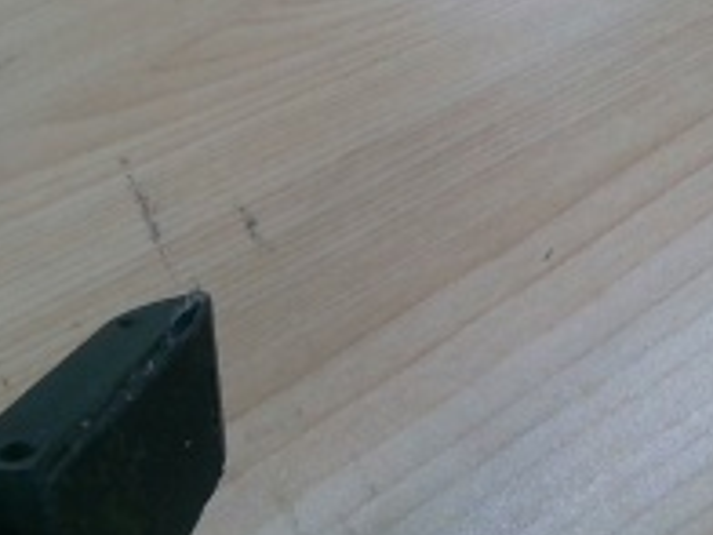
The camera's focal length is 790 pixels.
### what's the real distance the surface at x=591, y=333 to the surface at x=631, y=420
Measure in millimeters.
21 mm.

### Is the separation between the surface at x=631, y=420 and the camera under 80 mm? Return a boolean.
False

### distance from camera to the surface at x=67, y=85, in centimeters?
23 cm.

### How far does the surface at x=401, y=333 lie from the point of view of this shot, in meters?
0.17 m.

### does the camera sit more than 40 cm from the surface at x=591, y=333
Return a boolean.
False

